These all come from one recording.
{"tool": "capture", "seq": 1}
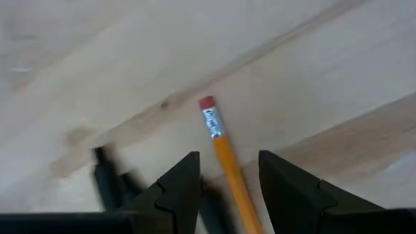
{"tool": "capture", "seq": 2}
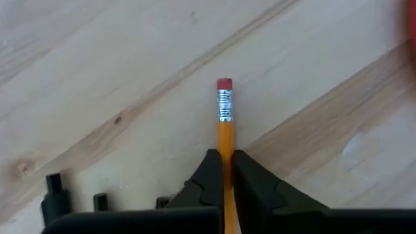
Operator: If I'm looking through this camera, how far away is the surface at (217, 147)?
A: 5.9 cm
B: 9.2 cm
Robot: B: 9.2 cm
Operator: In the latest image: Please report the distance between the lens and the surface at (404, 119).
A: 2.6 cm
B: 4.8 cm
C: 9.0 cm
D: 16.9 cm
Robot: C: 9.0 cm
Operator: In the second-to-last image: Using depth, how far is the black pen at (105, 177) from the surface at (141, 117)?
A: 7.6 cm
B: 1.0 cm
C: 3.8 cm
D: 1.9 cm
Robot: C: 3.8 cm
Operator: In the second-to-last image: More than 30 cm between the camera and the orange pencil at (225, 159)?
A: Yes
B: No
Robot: B: No
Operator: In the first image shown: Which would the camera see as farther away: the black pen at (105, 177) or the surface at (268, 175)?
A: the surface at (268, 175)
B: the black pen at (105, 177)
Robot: B: the black pen at (105, 177)
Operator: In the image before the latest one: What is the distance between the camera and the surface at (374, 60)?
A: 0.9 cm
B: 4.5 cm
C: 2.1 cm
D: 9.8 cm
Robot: D: 9.8 cm
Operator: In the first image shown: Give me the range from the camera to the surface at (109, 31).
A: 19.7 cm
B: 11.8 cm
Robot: B: 11.8 cm
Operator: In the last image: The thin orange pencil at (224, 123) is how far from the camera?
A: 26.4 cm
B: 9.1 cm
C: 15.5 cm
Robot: B: 9.1 cm
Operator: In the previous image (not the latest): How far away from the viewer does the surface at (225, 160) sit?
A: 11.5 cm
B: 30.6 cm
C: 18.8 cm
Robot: A: 11.5 cm
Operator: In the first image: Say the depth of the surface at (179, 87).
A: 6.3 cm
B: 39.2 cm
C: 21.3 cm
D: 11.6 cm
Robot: D: 11.6 cm
